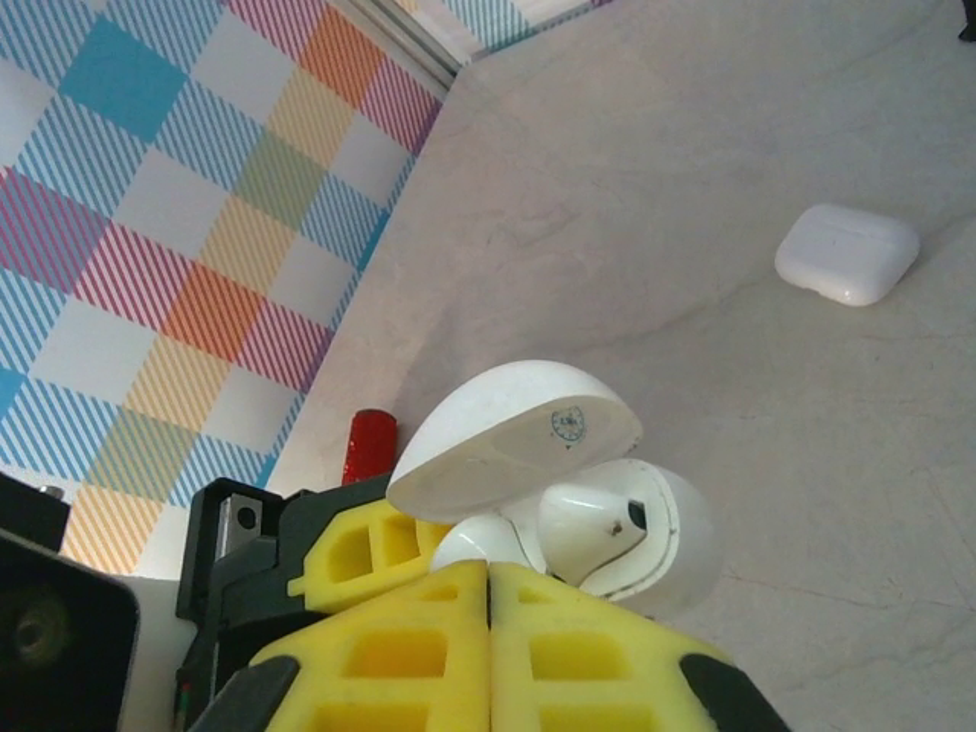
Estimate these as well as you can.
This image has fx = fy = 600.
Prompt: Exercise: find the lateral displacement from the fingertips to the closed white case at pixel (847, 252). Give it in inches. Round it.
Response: Something like 7in to the right.

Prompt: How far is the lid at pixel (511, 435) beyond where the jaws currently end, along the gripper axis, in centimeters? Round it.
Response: It's 1cm.

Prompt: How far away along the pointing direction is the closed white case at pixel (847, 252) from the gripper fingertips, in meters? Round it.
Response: 0.21m forward.

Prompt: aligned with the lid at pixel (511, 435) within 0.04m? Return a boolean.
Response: True

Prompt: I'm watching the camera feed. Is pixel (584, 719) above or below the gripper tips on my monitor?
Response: In the picture, pixel (584, 719) is below the gripper tips.

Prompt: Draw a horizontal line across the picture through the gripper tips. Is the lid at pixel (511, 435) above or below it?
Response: The lid at pixel (511, 435) appears above the gripper tips in the picture.

